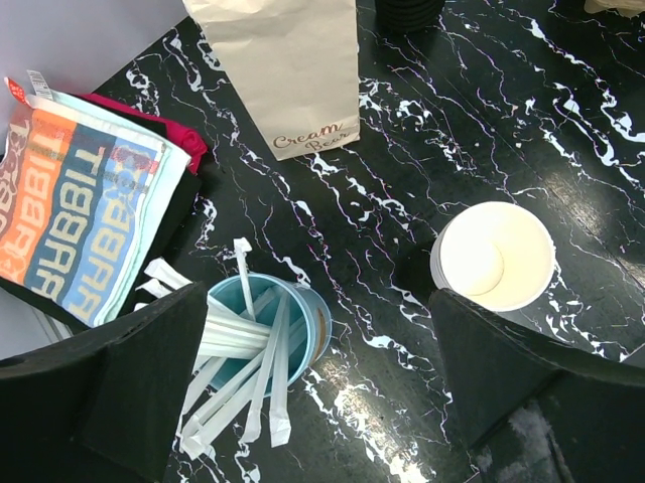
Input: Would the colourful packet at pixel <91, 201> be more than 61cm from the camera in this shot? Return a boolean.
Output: False
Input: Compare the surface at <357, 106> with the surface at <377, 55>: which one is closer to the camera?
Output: surface at <357, 106>
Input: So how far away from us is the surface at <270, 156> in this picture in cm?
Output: 51.8
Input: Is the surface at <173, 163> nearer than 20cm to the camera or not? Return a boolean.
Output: False
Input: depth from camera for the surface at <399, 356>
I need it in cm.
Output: 45.9
